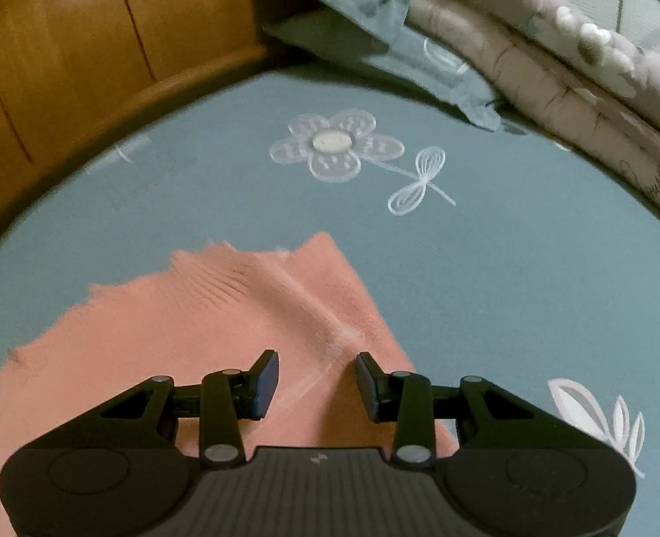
Input: how far away is the point at (354, 254) from the camera in this shot
Output: 25.8 centimetres
Input: how far away is the point at (434, 133) from the camera in this shot
Output: 37.2 centimetres
Input: how far away is the point at (538, 491) from the camera in this shot
Output: 3.7 centimetres
Input: how far away is the point at (319, 402) from the camera in this shot
Output: 16.3 centimetres
Input: how far away is the point at (419, 181) from the camera in this shot
Output: 31.1 centimetres
Input: how far away is the point at (93, 370) from the camera in this shot
Output: 18.9 centimetres
